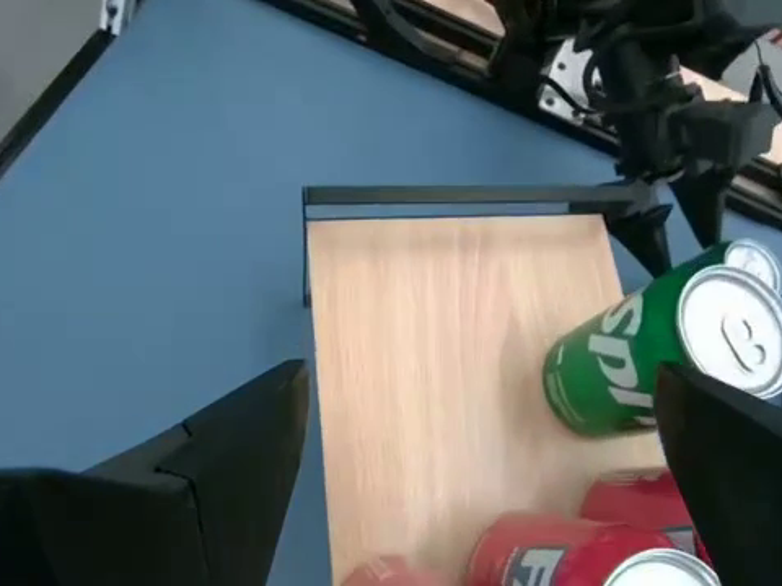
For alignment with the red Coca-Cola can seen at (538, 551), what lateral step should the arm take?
0.027 meters to the right.

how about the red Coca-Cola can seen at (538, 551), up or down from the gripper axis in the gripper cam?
Down.

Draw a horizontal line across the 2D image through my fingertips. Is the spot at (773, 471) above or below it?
Below.

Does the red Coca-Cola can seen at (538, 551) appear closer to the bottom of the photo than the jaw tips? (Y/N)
Y.

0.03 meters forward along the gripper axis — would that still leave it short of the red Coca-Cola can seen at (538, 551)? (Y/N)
Y.

